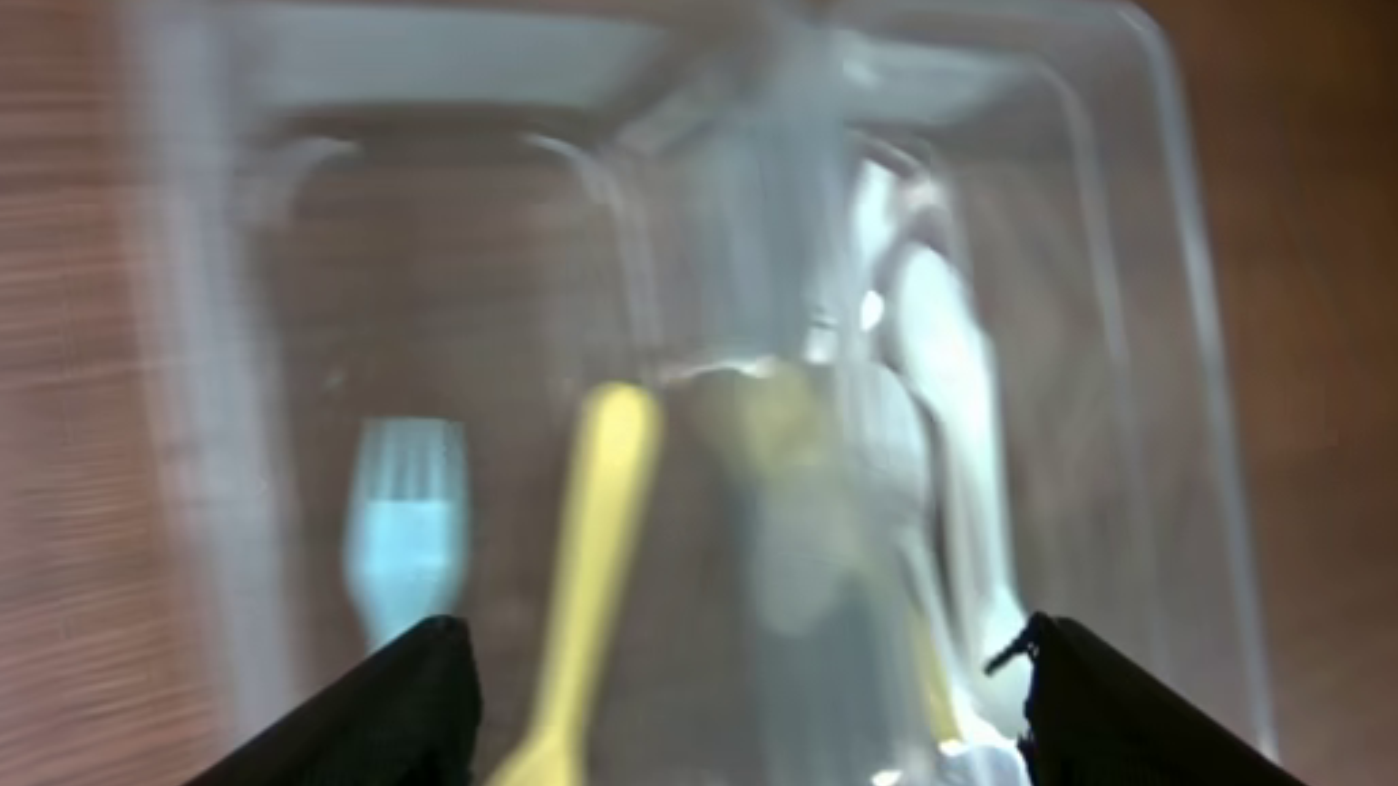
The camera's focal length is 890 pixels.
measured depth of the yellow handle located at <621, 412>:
10.7 inches.
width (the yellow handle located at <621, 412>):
0.8 inches.
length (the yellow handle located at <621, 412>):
4.3 inches.
